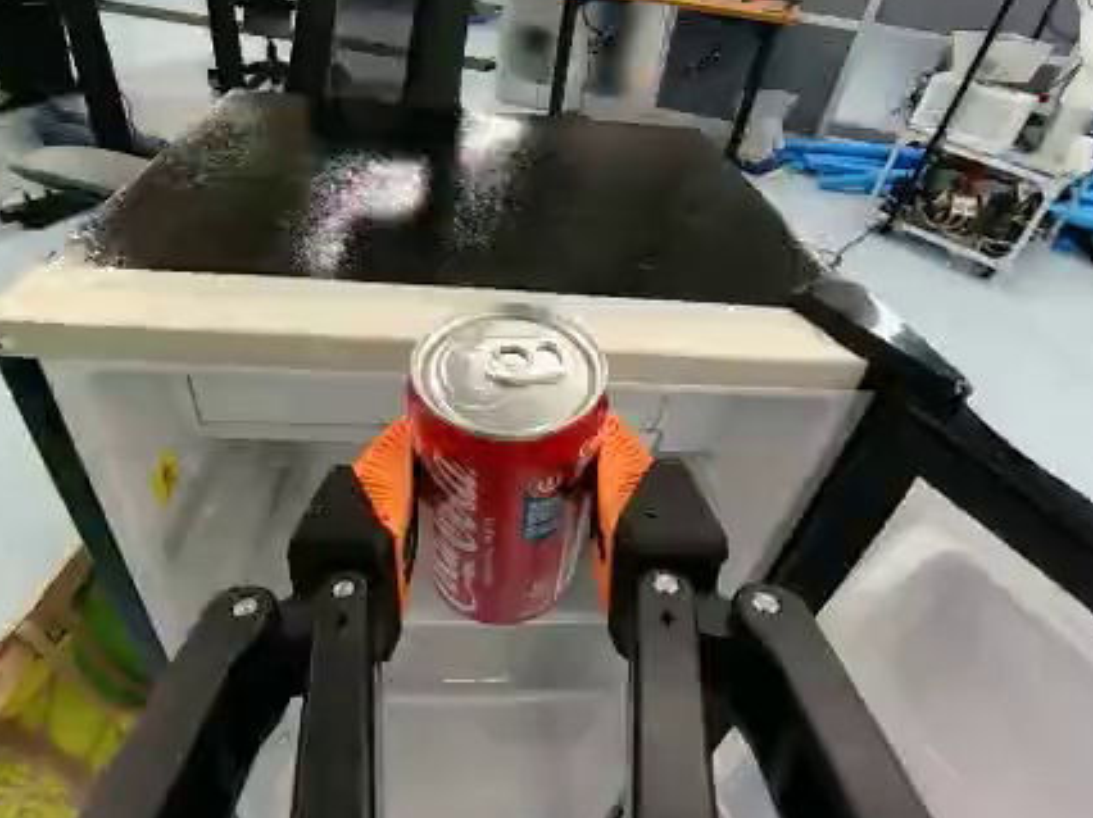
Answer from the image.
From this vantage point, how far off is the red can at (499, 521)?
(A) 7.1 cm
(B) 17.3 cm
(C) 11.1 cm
B
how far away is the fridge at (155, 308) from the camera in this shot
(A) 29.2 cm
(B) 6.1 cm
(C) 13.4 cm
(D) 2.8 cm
A
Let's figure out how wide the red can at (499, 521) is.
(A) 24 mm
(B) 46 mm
B
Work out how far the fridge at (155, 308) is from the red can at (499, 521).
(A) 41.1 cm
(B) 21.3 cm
B
